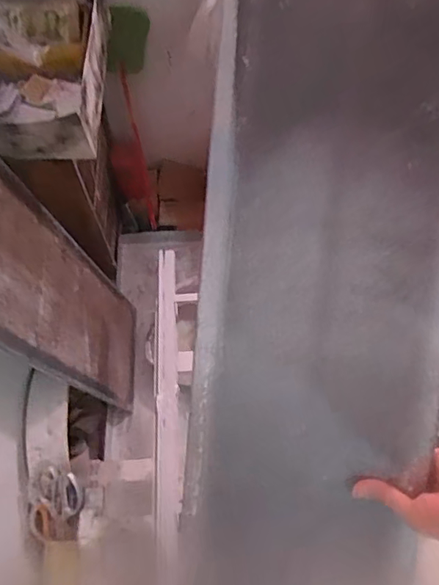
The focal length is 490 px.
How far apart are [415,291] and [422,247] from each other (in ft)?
0.150

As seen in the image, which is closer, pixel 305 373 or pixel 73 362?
pixel 305 373

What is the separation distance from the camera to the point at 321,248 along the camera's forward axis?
1.707ft

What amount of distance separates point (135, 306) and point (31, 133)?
73.4cm

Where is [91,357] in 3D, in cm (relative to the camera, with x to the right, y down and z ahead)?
(-26.8, 13.4, 104.4)

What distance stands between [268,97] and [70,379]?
0.652 meters

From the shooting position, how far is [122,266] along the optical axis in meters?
1.437

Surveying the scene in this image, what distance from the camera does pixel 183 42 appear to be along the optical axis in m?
1.018

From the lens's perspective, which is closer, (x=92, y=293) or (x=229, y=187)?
(x=229, y=187)

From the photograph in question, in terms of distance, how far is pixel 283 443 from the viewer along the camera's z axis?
0.574 meters

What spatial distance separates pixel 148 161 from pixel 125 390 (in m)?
0.610

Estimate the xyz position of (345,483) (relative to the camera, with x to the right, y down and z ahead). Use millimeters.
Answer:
(140, 211, 564)

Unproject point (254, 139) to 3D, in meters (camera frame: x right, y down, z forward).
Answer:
(0.037, -0.163, 0.517)

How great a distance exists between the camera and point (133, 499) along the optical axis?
0.986 m

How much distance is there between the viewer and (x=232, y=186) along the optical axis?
53.5 cm

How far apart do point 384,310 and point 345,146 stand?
0.577 ft

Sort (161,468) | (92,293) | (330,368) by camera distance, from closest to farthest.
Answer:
(330,368)
(161,468)
(92,293)

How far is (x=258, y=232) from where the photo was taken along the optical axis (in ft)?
1.755

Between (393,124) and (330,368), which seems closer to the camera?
(393,124)

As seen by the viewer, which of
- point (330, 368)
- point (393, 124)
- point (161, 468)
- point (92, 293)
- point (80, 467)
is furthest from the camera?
point (80, 467)

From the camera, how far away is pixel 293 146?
516 millimetres

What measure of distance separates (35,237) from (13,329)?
0.173 m

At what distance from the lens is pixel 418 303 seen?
0.511m
